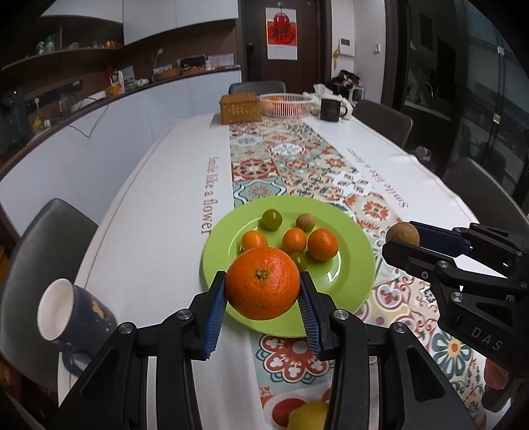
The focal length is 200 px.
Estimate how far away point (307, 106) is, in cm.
76.4
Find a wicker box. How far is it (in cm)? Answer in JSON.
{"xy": [241, 106], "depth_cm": 67.0}
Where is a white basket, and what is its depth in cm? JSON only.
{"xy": [294, 105], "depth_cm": 72.5}
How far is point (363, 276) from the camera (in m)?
0.214
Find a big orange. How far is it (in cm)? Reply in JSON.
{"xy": [261, 284], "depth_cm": 8.6}
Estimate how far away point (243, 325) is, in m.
0.199
